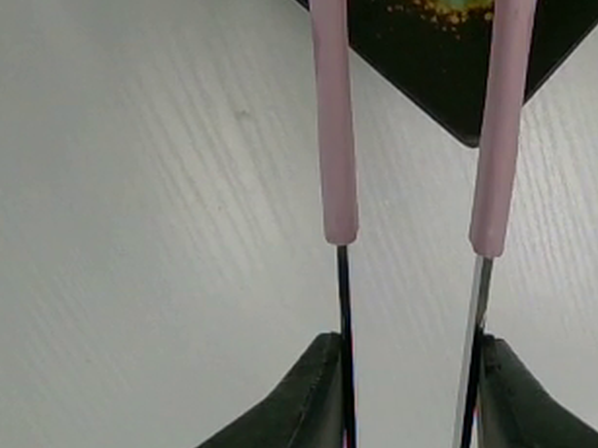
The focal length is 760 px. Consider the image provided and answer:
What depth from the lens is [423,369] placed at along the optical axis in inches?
11.48

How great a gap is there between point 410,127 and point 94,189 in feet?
0.362

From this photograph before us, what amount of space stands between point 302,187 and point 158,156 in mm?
49

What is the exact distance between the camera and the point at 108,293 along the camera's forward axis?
29.1 cm

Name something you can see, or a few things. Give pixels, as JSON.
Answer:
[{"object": "teal tray", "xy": [472, 88]}]

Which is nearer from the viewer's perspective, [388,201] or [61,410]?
[388,201]

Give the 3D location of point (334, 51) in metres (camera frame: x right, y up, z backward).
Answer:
(0.006, 0.028, -0.127)

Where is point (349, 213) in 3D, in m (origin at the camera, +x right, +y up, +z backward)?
(0.009, 0.002, -0.136)

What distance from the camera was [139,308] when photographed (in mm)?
292

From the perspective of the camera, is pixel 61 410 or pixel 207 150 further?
pixel 61 410

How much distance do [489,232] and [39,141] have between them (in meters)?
0.184

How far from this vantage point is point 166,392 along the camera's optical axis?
1.002 feet

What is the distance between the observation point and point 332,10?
0.410 feet

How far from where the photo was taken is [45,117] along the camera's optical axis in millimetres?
267

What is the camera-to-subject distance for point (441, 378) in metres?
0.292

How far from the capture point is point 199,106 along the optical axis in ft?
0.857

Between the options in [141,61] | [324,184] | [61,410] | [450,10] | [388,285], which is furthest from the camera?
[61,410]

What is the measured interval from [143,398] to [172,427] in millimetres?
17
